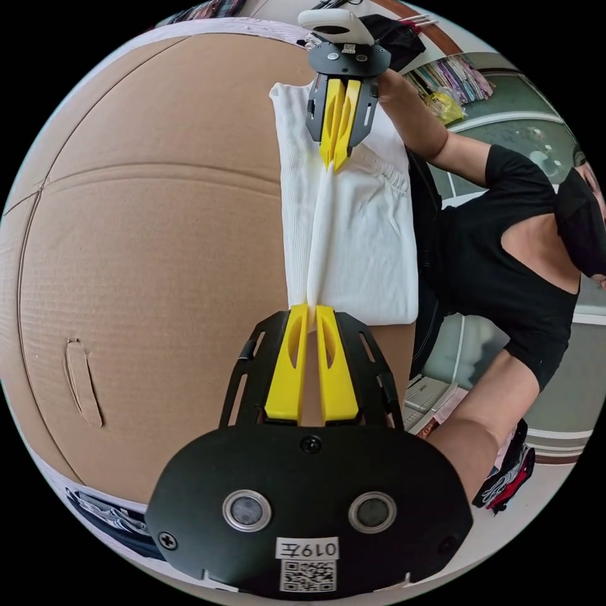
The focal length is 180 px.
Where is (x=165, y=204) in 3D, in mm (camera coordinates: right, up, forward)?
(-176, 129, 159)

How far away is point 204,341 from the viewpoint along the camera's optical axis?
0.20 meters

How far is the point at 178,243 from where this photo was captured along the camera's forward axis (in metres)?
0.17

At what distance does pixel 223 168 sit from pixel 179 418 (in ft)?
1.15

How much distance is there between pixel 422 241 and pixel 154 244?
895mm

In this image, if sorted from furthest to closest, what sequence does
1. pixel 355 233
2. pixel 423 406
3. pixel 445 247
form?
pixel 423 406
pixel 445 247
pixel 355 233

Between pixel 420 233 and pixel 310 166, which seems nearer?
pixel 310 166

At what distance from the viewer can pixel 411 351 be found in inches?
17.51

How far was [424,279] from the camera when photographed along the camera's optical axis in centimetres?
69.3

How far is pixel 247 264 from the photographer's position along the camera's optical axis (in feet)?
0.72

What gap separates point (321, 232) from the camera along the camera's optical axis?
0.811 ft

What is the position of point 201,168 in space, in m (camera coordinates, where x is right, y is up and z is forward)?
(-0.143, 0.191, 0.174)

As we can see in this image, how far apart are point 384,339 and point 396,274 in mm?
147

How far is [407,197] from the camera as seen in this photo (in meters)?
0.36

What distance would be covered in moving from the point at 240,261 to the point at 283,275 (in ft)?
0.20

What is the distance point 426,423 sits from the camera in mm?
880

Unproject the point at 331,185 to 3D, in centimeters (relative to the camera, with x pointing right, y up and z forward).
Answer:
(4.1, 19.5, 24.6)

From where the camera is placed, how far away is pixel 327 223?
25.2 cm

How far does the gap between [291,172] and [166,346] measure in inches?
11.70

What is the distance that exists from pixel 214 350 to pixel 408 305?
40.8cm

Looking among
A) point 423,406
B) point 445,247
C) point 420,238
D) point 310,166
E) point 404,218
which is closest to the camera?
point 310,166

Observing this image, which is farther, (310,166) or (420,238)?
(420,238)
